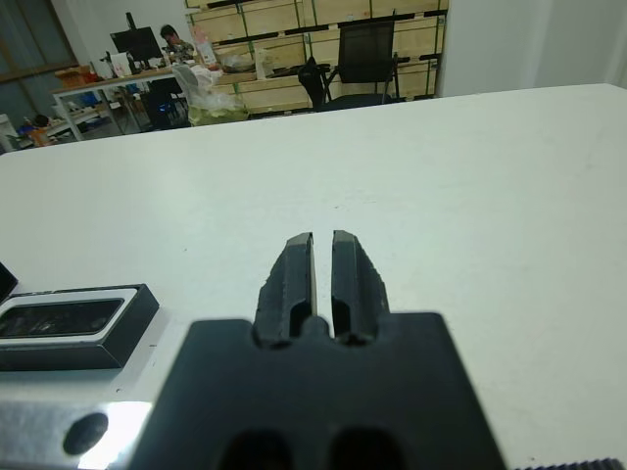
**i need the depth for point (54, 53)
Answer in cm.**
Looks like 402.7cm.

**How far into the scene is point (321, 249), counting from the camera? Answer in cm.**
23.5cm from the camera.

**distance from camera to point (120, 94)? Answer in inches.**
Looks like 158.1in.

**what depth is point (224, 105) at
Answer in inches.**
Maybe 100.3in.

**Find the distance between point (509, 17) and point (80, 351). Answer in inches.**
Roughly 123.8in in a straight line.

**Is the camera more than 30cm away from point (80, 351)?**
nope

